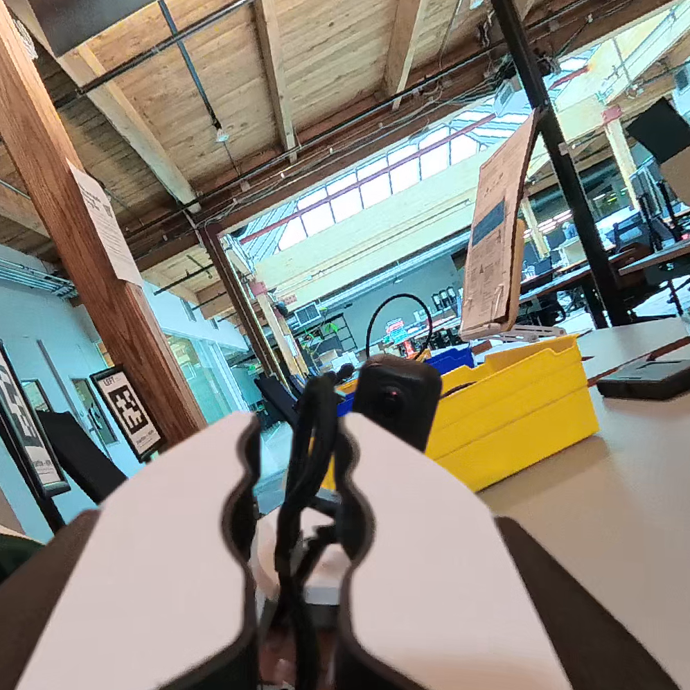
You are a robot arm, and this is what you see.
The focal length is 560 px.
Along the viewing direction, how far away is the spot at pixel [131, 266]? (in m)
roughly 2.138 m
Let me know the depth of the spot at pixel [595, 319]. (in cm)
roughly 436.5 cm
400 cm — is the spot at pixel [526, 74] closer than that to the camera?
yes
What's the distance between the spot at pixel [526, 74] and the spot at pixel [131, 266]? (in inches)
roughly 55.8 in
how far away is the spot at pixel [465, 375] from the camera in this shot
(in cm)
roughly 76.4 cm
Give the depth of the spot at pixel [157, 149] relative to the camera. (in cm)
roughly 505.9 cm
